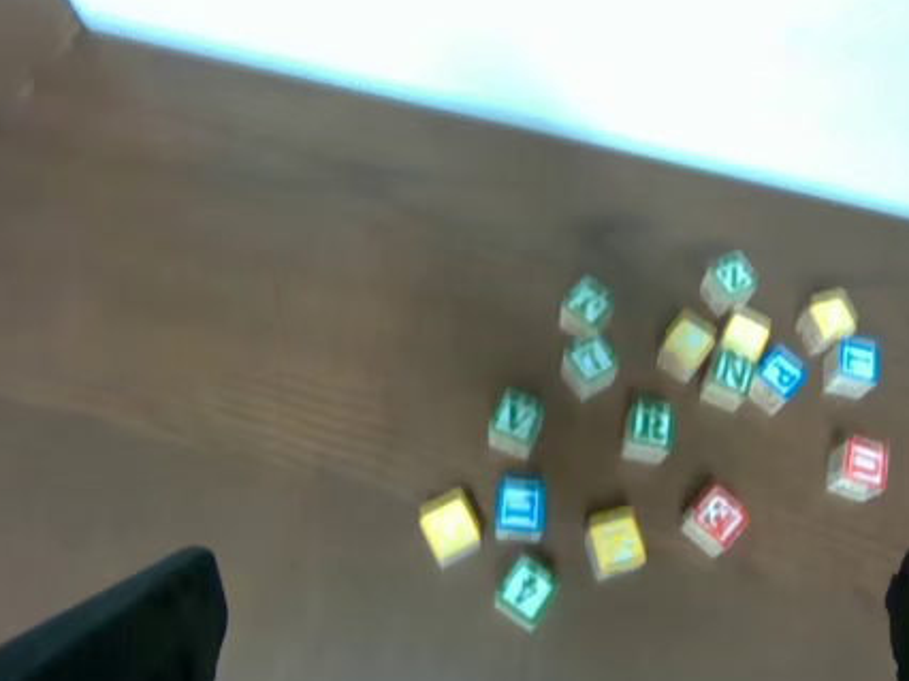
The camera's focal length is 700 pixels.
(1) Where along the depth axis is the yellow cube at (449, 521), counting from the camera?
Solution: About 17.4 inches.
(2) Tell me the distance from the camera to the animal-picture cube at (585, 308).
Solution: About 20.6 inches.
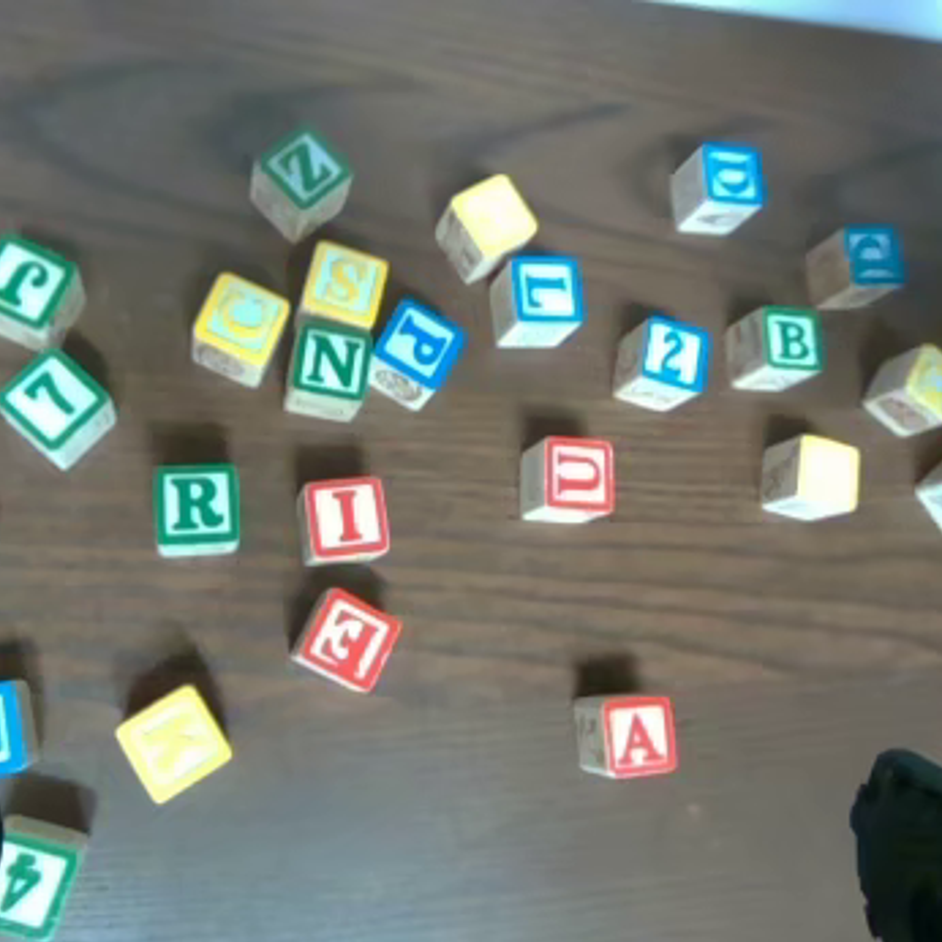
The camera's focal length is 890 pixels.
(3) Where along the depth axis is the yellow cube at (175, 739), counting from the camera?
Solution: About 12.2 inches.
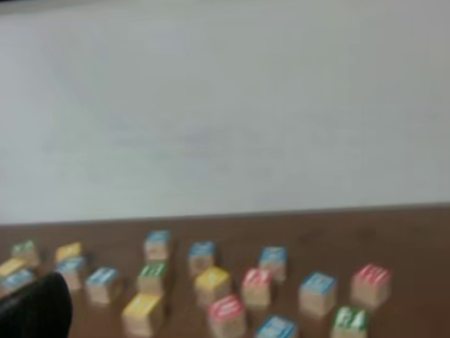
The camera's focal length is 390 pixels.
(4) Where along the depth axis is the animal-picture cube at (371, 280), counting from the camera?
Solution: About 16.6 inches.
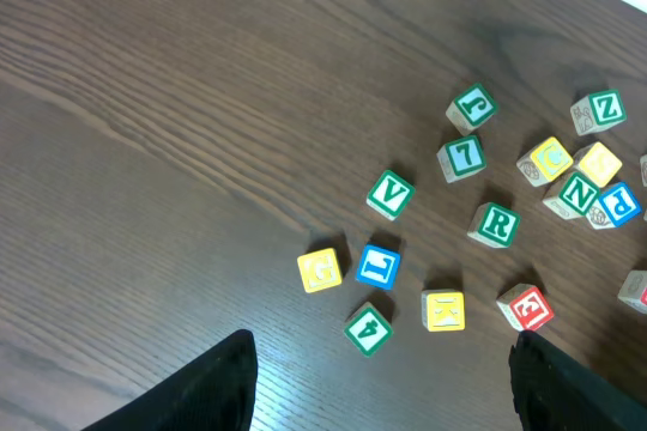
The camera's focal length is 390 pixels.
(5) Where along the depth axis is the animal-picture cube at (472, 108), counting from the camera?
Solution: About 13.2 inches.
